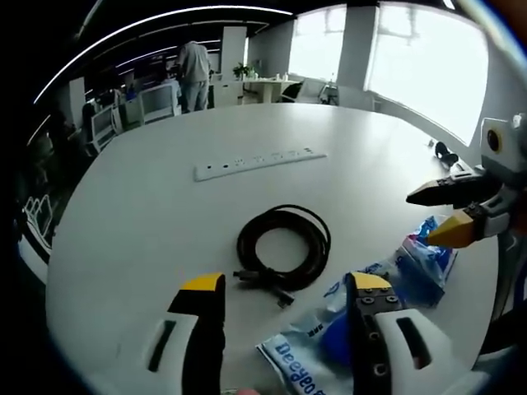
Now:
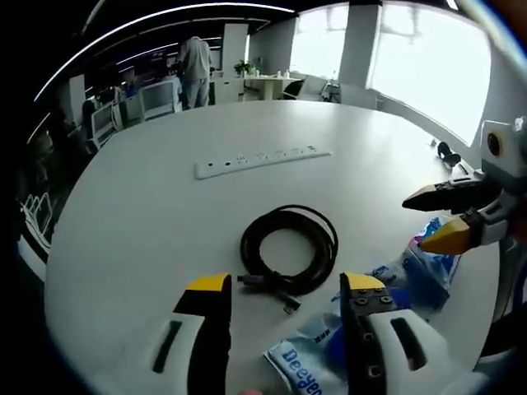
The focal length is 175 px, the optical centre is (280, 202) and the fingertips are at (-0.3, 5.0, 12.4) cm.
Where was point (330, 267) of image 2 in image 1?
[323, 263]
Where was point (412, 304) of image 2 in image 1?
[405, 301]
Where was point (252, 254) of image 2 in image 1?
[248, 252]
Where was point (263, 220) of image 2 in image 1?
[259, 219]
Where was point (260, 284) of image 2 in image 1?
[255, 279]
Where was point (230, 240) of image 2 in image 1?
[226, 239]
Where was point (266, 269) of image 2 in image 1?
[261, 266]
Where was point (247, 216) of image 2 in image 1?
[244, 215]
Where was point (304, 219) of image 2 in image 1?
[299, 218]
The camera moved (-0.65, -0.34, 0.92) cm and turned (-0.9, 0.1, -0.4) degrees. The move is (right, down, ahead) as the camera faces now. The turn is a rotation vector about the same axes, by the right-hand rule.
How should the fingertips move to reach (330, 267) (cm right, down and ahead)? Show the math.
Same point in image 1: (323, 263)
Lens distortion: small
With the camera's turn undone = (323, 263) rotated by (0.9, -0.1, 0.4) degrees = (322, 260)
Parallax in x = 322 - 330 = -8 px, too small to triangulate
Depth by eye ≈ 17.3 cm
Right of the camera ≈ 5.4 cm
Down from the camera ≈ 6.9 cm
From the fingertips = (right, down, depth) - fingertips = (5.4, 6.9, 17.3) - (-0.3, 5.0, 12.4) = (5.7, 1.9, 4.9) cm
Would closing now pinch that exact spot? no
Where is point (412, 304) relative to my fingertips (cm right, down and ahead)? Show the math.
Same point in image 1: (405, 301)
Lens distortion: too large to triangulate
Depth by eye ≈ 13.5 cm
Right of the camera ≈ 15.6 cm
Down from the camera ≈ 12.1 cm
From the fingertips = (right, down, depth) - fingertips = (15.6, 12.1, 13.5) - (-0.3, 5.0, 12.4) = (15.9, 7.1, 1.1) cm
Would closing now pinch that exact spot? no
